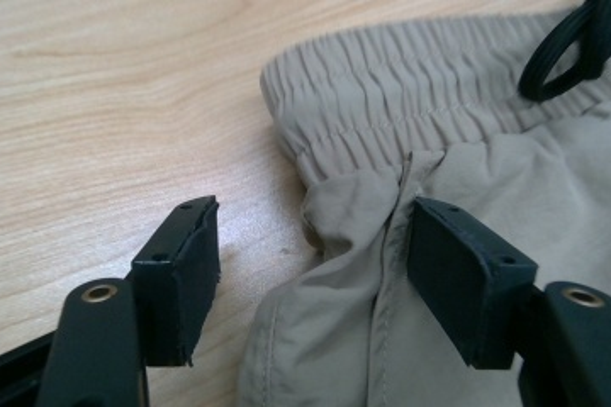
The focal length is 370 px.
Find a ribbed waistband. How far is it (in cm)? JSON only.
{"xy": [382, 92], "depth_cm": 12.4}
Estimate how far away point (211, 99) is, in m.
0.14
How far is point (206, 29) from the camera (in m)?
0.15
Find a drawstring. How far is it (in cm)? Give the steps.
Pixel: (601, 22)
Edges: (557, 25), (602, 70)
Apparent span = √((602 - 557)² + (70 - 25)²) = 64 px
Real span ≈ 2.1 cm
Distance = focal length × real span / apparent span = 370 × 2.1 / 64 = 12.1 cm
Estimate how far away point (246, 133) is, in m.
0.13
